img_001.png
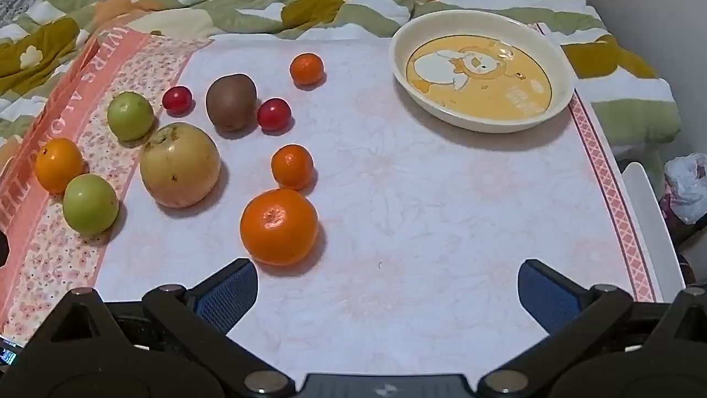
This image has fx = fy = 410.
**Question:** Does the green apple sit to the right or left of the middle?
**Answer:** left

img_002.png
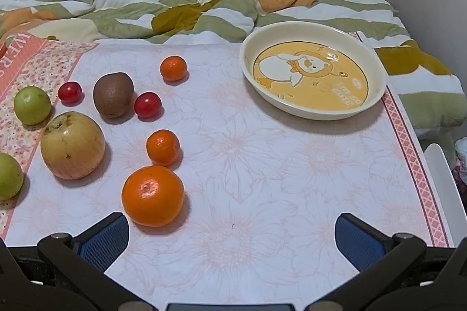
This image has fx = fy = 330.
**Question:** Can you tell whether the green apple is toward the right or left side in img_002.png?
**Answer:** left

